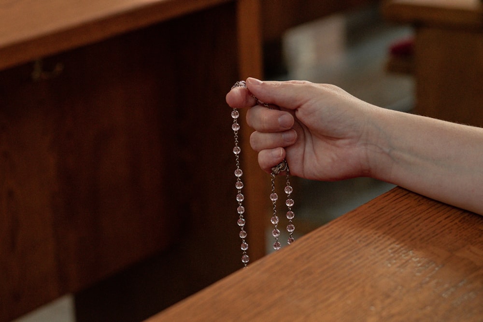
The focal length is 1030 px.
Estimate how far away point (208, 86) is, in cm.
143.1
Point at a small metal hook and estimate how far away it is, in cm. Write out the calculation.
Position in the image: (44, 74)
Endpoints: (32, 72), (63, 69)
Size in pixels = √((63 − 32)² + (72 − 69)²) = 31 px
Actual size ≈ 4.0 cm
Depth = focal length × actual size / size in pixels = 1030 × 4.0 / 31 = 132.9 cm
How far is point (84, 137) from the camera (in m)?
1.379
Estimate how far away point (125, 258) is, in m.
1.499
